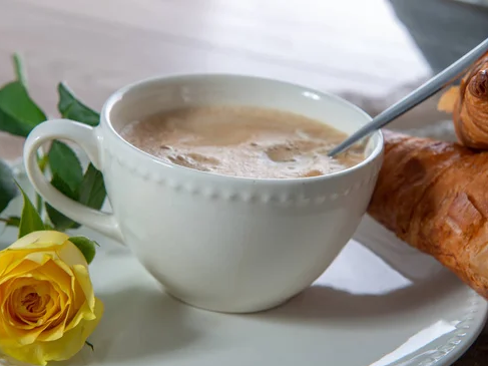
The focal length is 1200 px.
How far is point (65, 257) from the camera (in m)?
0.389
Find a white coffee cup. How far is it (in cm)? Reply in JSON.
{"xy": [210, 207], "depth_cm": 38.9}
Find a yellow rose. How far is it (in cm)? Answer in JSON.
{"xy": [34, 299], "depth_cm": 38.6}
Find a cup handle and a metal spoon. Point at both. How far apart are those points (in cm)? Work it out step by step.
Cup handle: pixel (55, 195), depth ~ 43.1 cm
Metal spoon: pixel (421, 92), depth ~ 43.0 cm
Offset in the image plane ~ 13.7 cm
Depth offset = 43.1 - 43.0 = 0.1 cm
Straight-line distance = sqrt(offset in the image plane**2 + depth offset**2) = sqrt(13.7**2 + 0.1**2) = 13.7 cm
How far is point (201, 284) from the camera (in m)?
0.413
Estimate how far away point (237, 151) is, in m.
0.428
